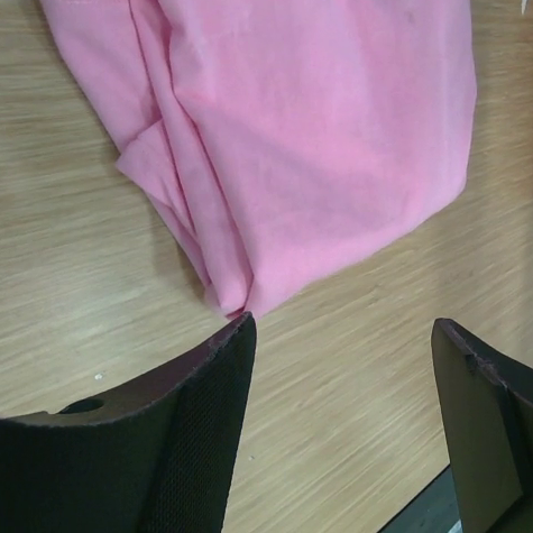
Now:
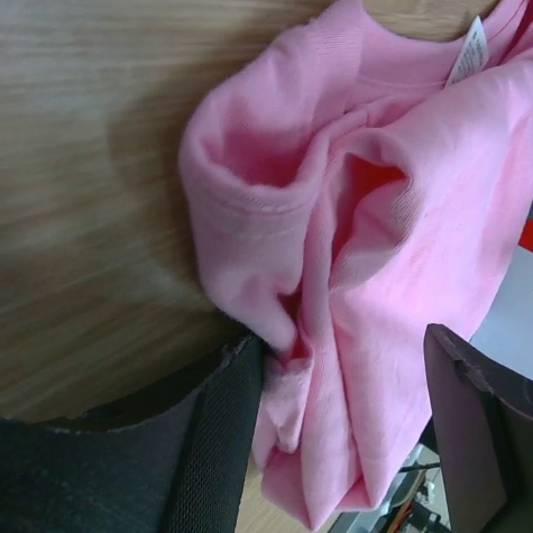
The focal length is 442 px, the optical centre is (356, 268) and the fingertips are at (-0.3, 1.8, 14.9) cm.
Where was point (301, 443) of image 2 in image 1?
[191, 219]
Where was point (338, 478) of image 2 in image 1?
[224, 253]
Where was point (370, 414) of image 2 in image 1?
[232, 188]
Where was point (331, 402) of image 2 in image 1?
[197, 176]
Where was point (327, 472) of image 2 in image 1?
[211, 243]
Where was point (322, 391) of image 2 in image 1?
[184, 164]
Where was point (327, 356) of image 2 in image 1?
[181, 137]
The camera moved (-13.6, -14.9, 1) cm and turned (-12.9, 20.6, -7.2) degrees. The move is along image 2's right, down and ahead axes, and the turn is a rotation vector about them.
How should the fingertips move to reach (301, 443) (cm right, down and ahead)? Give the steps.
In image 1: (191, 219)
Lens distortion: small
With the camera's turn undone = (191, 219) rotated by (12.9, -20.6, 7.2) degrees = (-32, 47)
Disparity in y = 47 − 443 = -396 px
Pixels from centre = 47 − 268 = -221 px
Depth = (focal length × move down − pixels from centre × move ahead) / disparity = (442 × (-14.9) − (-221) × 1) / (-396) = (-6585.8 − (-221)) / (-396) = -6364.8 / (-396) = 16.1 cm
Right of the camera = (x − centre x) × depth / focal length = (301 − 356) × 16.1 / 442 = -2.0 cm
Down from the camera = (y − centre y) × depth / focal length = (443 − 268) × 16.1 / 442 = 6.4 cm
From the fingertips = (right, down, depth) − fingertips = (-2.0, 6.4, 16.1) − (-0.3, 1.8, 14.9) = (-1.7, 4.6, 1.2) cm
Between the fingers? no
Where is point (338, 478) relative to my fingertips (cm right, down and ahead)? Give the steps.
In image 1: (224, 253)
Lens distortion: small
With the camera's turn undone = (224, 253) rotated by (12.9, -20.6, 7.2) degrees = (20, 103)
Disparity in y = 103 − 478 = -375 px
Pixels from centre = 103 − 268 = -165 px
Depth = (focal length × move down − pixels from centre × move ahead) / disparity = (442 × (-14.9) − (-165) × 1) / (-375) = (-6585.8 − (-165)) / (-375) = -6420.8 / (-375) = 17.1 cm
Right of the camera = (x − centre x) × depth / focal length = (338 − 356) × 17.1 / 442 = -0.7 cm
Down from the camera = (y − centre y) × depth / focal length = (478 − 268) × 17.1 / 442 = 8.1 cm
From the fingertips = (right, down, depth) − fingertips = (-0.7, 8.1, 17.1) − (-0.3, 1.8, 14.9) = (-0.4, 6.3, 2.2) cm
Between the fingers? no
